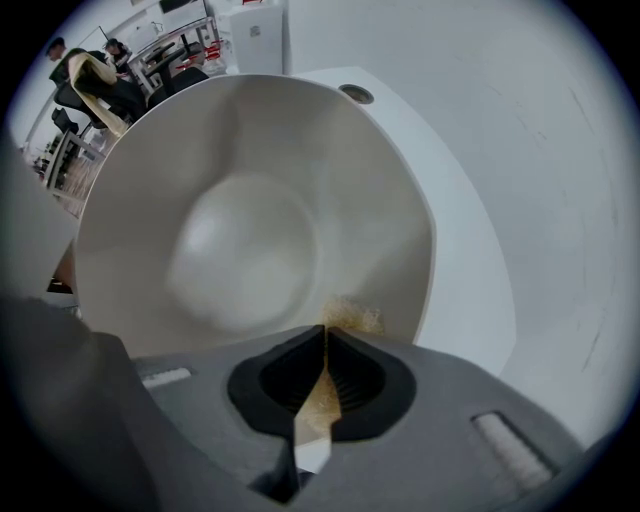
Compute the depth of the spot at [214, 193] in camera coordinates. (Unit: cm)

around 15 centimetres

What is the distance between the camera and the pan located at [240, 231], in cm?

around 15 centimetres

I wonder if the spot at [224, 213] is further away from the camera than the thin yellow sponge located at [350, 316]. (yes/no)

yes

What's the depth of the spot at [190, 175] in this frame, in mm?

around 132 millimetres

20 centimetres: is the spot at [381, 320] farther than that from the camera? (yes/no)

no

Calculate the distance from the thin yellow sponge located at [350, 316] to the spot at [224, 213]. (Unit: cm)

around 17 centimetres

